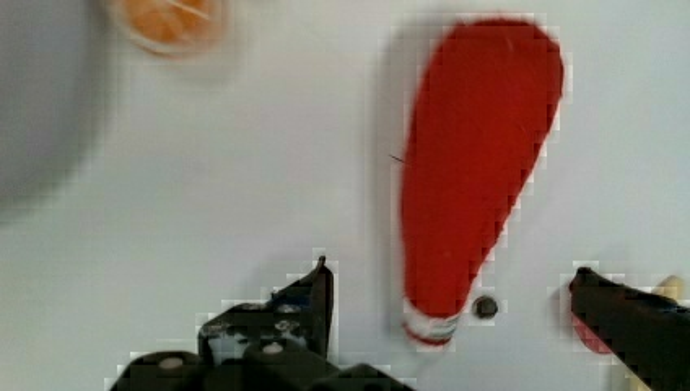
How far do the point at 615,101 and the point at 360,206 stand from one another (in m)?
0.145

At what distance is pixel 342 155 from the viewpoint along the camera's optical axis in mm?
258

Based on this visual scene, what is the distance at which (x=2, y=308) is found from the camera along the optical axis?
26.9 cm

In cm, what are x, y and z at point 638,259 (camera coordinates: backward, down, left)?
(-25.3, 3.5, -14.4)

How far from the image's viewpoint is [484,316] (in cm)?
25.8

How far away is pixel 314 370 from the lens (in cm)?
9.3

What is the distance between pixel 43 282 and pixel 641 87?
1.088ft

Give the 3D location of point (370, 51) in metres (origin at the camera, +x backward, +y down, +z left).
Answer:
(-0.261, -0.072, -0.009)

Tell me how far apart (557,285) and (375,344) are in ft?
0.319

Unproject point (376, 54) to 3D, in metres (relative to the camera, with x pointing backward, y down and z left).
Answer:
(-0.261, -0.070, -0.012)

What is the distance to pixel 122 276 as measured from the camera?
0.262m

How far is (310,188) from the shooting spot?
10.14 inches

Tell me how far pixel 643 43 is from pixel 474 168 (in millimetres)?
124

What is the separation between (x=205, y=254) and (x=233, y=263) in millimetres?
15

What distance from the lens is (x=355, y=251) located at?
256mm

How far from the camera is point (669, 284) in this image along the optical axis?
0.251 meters

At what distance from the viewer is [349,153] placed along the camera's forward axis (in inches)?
10.14

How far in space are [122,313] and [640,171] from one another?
276 millimetres
